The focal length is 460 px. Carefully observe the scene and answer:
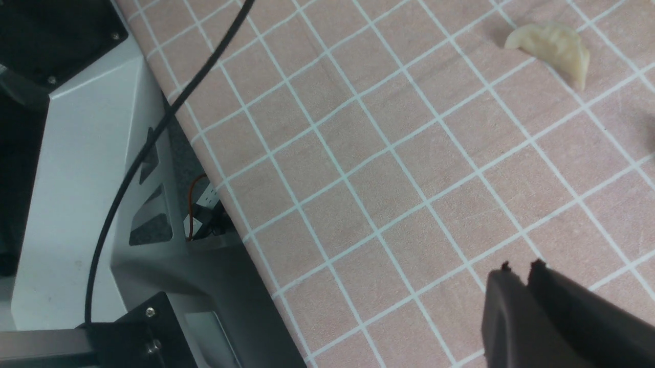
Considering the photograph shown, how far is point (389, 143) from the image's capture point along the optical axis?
0.337 m

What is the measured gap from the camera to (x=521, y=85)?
12.71 inches

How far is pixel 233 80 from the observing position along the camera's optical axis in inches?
15.23

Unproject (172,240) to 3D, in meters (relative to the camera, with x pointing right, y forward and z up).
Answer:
(-0.194, 0.547, -0.056)

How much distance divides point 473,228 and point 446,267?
0.103ft

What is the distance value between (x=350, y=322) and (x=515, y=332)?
0.237 metres

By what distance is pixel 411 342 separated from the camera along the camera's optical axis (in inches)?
11.75

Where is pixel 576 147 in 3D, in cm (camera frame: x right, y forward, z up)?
(15.5, 30.3, 2.9)

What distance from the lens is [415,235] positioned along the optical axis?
1.035 feet

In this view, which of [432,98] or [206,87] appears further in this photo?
[206,87]

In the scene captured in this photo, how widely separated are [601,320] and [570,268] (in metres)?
0.223

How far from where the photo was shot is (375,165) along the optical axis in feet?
1.101

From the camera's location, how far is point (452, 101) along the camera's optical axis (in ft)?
1.092

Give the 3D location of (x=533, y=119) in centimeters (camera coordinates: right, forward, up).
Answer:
(13.3, 31.5, 4.9)

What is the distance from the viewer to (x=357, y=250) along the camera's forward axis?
323mm

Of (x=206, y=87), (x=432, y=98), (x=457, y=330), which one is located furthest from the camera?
(x=206, y=87)

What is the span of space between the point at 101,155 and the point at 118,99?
58 mm

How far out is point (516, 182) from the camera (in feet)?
1.008

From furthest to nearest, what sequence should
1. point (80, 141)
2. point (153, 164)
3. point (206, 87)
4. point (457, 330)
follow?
point (153, 164) → point (80, 141) → point (206, 87) → point (457, 330)

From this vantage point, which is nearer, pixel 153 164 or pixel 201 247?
pixel 153 164

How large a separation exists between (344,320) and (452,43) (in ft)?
0.705

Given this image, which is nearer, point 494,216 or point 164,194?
point 494,216

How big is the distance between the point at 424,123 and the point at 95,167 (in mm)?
323
